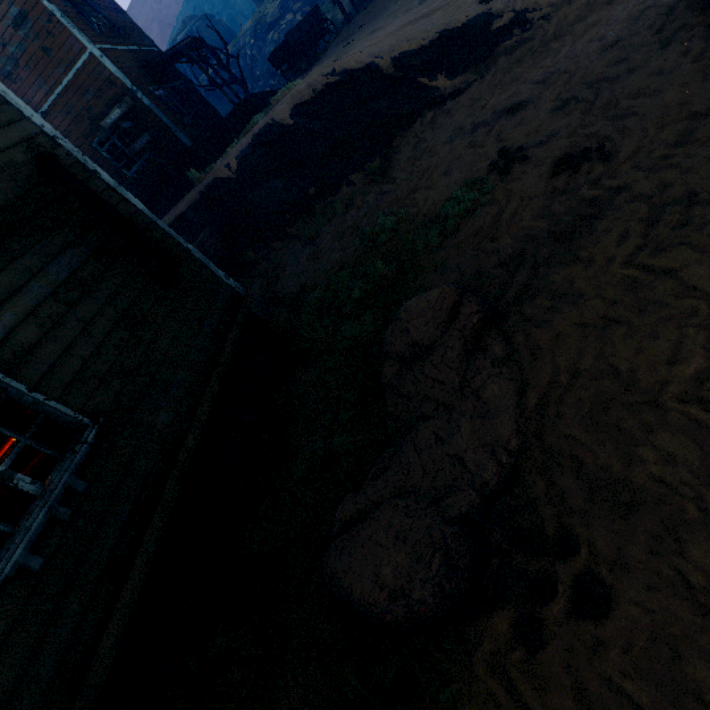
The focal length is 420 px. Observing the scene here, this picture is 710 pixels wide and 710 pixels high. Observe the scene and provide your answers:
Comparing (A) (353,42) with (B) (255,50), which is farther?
(B) (255,50)

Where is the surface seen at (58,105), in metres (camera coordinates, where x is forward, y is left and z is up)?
(15.60, 10.52, 8.97)

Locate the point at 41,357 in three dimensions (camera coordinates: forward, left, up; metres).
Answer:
(4.21, 2.95, -0.02)

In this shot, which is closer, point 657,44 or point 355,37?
point 657,44

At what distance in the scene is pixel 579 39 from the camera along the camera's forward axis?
6949 millimetres

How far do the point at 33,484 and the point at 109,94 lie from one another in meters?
16.9

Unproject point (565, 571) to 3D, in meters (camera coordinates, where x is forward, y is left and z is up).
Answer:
(2.44, -1.24, -1.27)

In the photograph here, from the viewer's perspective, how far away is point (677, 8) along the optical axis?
17.7 feet

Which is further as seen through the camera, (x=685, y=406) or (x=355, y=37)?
(x=355, y=37)

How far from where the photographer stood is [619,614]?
216cm

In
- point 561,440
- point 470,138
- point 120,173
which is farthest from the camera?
point 120,173

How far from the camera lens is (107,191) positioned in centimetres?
588

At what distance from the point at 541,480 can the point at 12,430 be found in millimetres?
4379

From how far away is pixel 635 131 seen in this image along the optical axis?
4.43 metres

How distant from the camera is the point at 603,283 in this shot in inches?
138

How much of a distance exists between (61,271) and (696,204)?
6.21 metres

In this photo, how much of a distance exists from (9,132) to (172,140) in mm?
13060

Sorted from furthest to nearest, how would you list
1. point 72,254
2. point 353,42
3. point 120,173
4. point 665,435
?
point 120,173 → point 353,42 → point 72,254 → point 665,435

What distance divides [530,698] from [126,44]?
2346 centimetres

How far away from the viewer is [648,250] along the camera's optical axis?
3.37 metres

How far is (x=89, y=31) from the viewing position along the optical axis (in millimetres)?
15251

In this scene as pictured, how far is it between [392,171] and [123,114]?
10.7 metres

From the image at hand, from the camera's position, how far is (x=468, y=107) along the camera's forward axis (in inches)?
342
